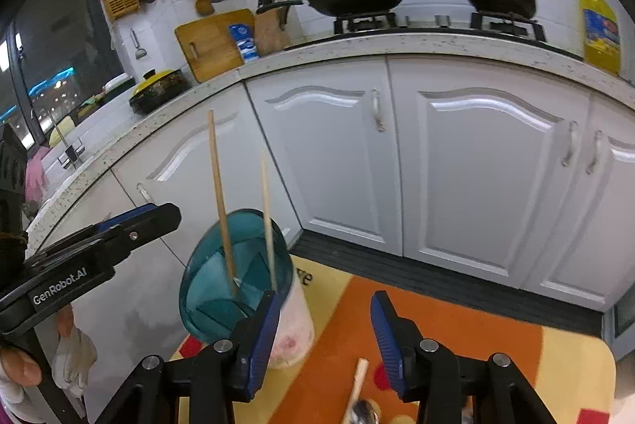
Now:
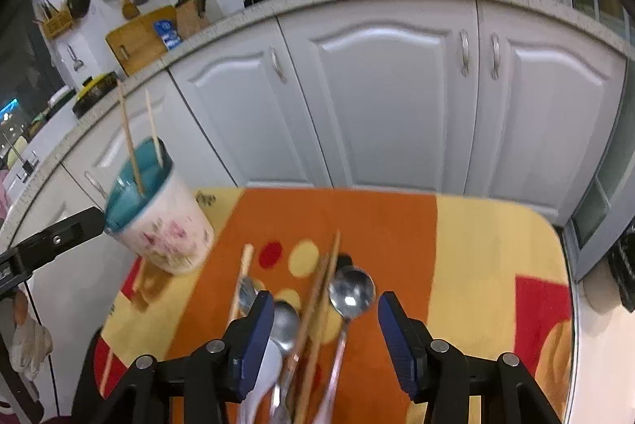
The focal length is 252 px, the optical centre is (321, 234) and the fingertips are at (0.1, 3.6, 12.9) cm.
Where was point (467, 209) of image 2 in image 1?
[563, 343]
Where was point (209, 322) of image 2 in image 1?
out of view
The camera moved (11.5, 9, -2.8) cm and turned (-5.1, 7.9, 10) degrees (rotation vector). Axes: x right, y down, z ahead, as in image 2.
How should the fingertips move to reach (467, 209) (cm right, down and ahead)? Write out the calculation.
In image 1: (563, 343)
Lens distortion: too large to triangulate
Estimated depth: about 23.7 cm
Right of the camera: about 15.7 cm
Down from the camera: about -2.7 cm
From the fingertips = (right, down, depth) - fingertips = (15.7, -2.7, 23.7) - (0.1, 3.6, 12.9) = (15.6, -6.3, 10.8) cm
Would the fingertips close on that exact spot? no
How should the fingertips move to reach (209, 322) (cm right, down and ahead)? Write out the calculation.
In image 1: out of view, so can't triangulate
Estimated depth: about 23.9 cm
Right of the camera: about -12.0 cm
Down from the camera: about 9.5 cm
From the fingertips = (right, down, depth) - fingertips = (-12.0, 9.5, 23.9) - (0.1, 3.6, 12.9) = (-12.1, 5.9, 11.0) cm
Would the fingertips close on that exact spot? no
